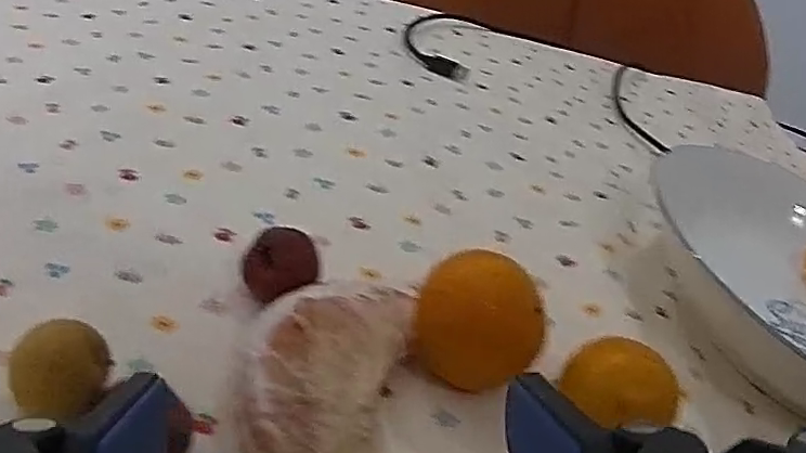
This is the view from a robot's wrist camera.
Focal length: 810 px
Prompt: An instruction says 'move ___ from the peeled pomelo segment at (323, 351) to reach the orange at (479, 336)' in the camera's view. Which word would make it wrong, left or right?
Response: left

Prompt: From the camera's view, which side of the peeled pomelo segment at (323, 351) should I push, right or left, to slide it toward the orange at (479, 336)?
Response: left

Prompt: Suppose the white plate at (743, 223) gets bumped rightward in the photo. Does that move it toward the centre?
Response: no

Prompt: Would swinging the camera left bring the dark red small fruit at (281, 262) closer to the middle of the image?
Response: yes

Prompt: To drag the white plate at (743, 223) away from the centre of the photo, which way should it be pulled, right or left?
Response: right

